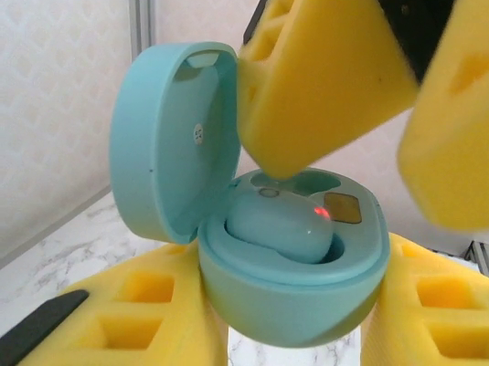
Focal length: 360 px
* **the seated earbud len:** 0.8 inches
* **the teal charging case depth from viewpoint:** 2.9 inches
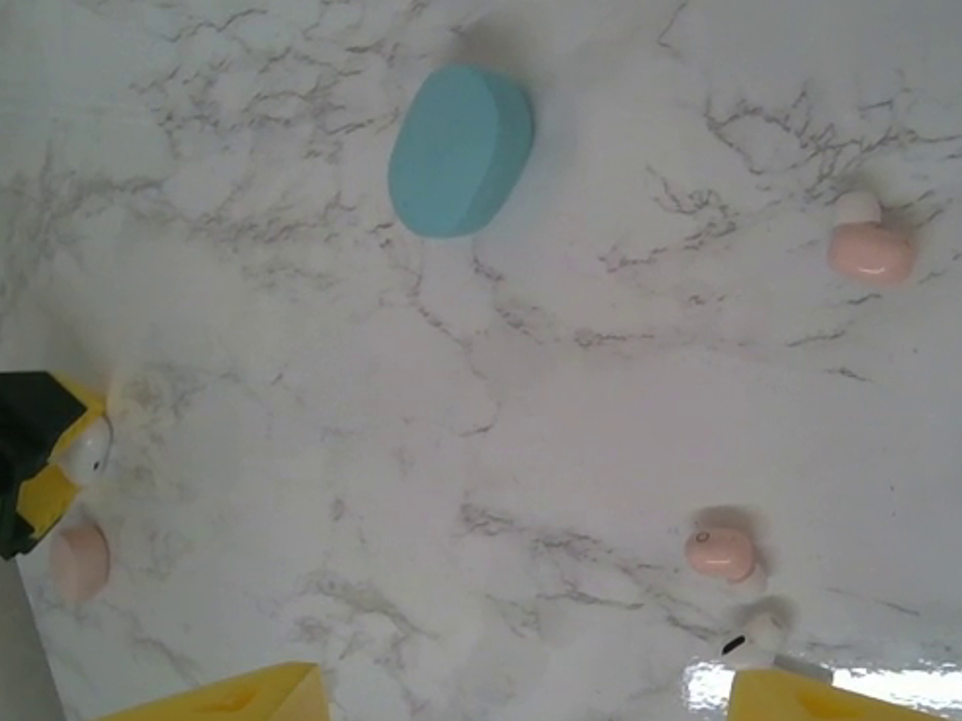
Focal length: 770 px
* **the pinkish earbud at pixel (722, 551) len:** 1.0 inches
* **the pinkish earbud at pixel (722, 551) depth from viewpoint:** 9.5 inches
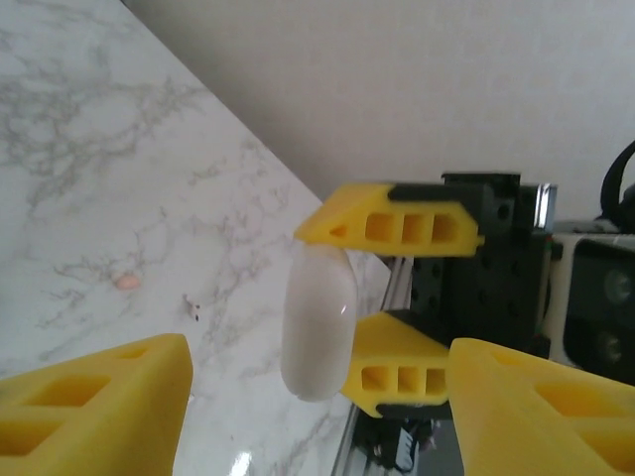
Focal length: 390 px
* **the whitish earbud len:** 2.0 inches
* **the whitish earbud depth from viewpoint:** 4.4 inches
